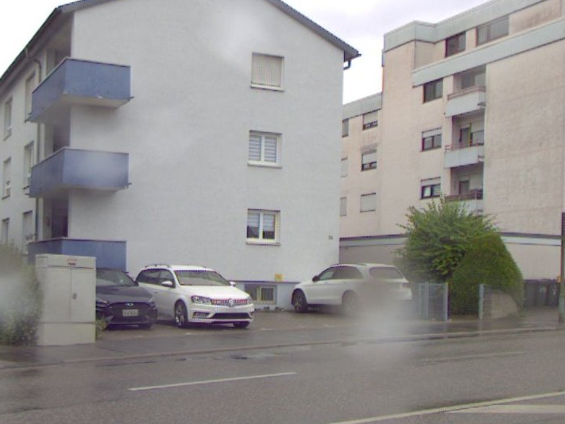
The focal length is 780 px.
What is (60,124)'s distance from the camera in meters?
28.6

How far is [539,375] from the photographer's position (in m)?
11.4

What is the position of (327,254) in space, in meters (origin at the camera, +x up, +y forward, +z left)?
(-1.48, 29.19, -1.55)

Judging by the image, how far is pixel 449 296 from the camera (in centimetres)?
2607

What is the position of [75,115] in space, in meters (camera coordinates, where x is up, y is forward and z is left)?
(2.97, 24.56, 6.60)

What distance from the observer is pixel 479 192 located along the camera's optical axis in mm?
44564

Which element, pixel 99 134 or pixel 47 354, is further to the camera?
pixel 99 134

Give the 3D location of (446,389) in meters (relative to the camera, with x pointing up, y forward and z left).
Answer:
(-2.06, 9.76, -1.91)

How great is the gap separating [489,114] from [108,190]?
25.6 metres

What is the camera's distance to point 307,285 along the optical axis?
87.1ft

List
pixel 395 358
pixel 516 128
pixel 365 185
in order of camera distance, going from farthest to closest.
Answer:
pixel 365 185, pixel 516 128, pixel 395 358

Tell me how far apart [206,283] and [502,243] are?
11732 millimetres

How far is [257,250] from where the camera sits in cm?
2771

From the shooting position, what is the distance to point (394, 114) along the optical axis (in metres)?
51.2

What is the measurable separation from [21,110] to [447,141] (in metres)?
25.3

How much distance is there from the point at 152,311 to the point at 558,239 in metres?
13.4

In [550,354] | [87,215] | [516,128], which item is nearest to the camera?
[550,354]

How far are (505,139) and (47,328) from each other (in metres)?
34.0

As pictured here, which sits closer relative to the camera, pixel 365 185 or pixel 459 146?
pixel 459 146

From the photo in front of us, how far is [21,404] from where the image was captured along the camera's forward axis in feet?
43.0

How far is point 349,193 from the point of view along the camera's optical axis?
5808 cm

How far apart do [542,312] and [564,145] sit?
16754 millimetres

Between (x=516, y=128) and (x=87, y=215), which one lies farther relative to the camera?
(x=516, y=128)
